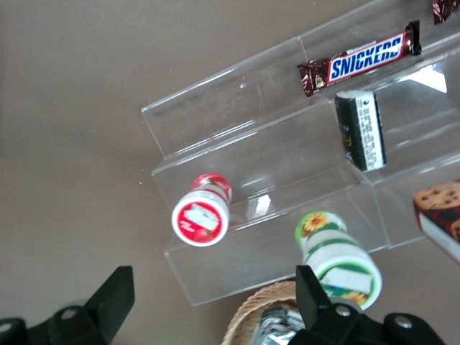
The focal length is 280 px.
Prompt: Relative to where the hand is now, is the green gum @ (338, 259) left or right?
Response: Right

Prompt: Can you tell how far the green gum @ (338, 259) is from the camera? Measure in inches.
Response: 7.9in

